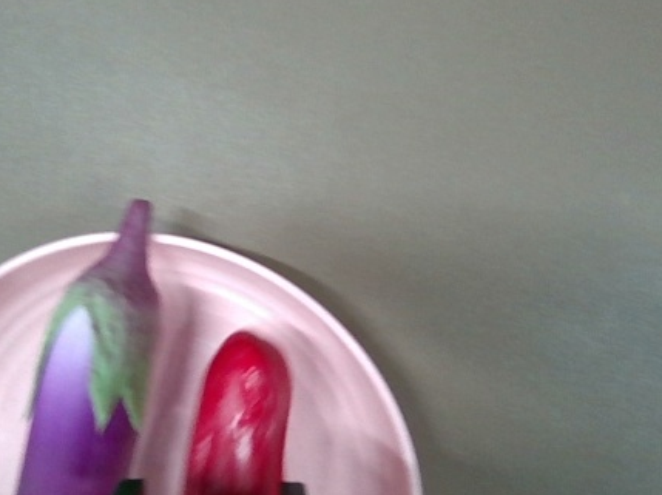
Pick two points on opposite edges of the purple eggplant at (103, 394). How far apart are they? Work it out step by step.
Real size: about 3.5 cm
Endpoints: (35, 381), (144, 402)
Size in pixels = sqrt((144 - 35)^2 + (402 - 381)^2) = 111 px
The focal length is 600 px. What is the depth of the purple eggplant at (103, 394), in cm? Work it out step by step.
Depth = focal length * real size / size in pixels = 600 * 3.5 / 111 = 18.9 cm
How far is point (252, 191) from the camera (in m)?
0.222
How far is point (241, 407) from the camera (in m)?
0.172
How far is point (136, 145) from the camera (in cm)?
22.6
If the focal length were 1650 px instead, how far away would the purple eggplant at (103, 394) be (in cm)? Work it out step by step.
Depth = focal length * real size / size in pixels = 1650 * 3.5 / 111 = 52.0 cm
